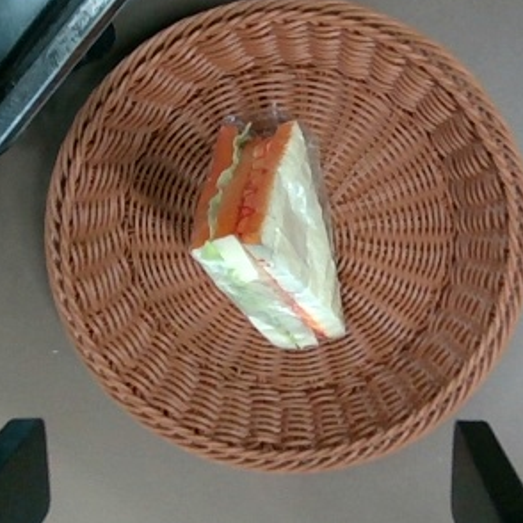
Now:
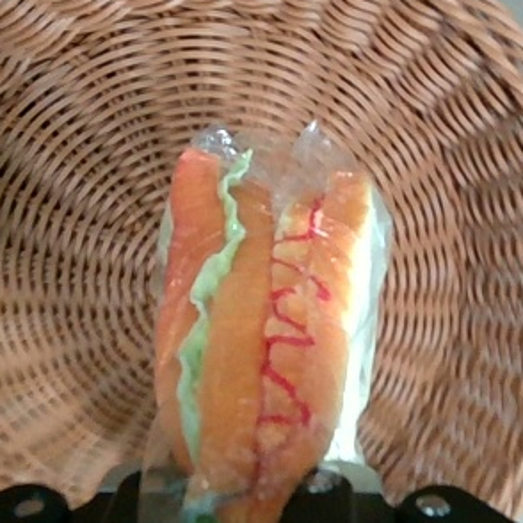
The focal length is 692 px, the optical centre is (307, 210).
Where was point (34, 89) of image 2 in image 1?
[174, 125]
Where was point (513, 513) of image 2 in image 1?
[489, 362]
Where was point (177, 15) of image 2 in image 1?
[251, 71]
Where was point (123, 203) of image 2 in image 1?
hidden
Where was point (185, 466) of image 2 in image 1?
on the gripper
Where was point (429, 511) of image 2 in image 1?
on the gripper
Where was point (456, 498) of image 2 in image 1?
on the gripper
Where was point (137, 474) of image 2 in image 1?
on the gripper
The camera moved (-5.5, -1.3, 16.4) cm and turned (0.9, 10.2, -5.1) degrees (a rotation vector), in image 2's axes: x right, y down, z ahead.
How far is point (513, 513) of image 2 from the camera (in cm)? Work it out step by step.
Match in image 1: (489, 362)
Lens distortion: small
Without the rotation = (489, 362) rotated by (-0.9, -10.2, 5.1) degrees = (348, 379)
Parallax in x = 348 - 513 = -165 px
Pixels from centre = 348 - 307 = 41 px
Depth = (focal length * move right - pixels from centre * move ahead) / parallax = (692 * (-5.5) - 41 * 16.4) / (-165) = (-3806 - 672.4) / (-165) = -4478.4 / (-165) = 27.1 cm
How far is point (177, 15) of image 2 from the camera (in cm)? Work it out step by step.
Match in image 1: (251, 71)
Lens distortion: small
Without the rotation = (251, 71) rotated by (-0.9, -10.2, 5.1) degrees = (137, 68)
Parallax in y = 68 - 15 = 53 px
Pixels from centre = 68 - 210 = -142 px
Depth = (focal length * move down - pixels from centre * move ahead) / parallax = (692 * (-1.3) - (-142) * 16.4) / 53 = (-899.6 - (-2328.8)) / 53 = 1429.2 / 53 = 27.0 cm
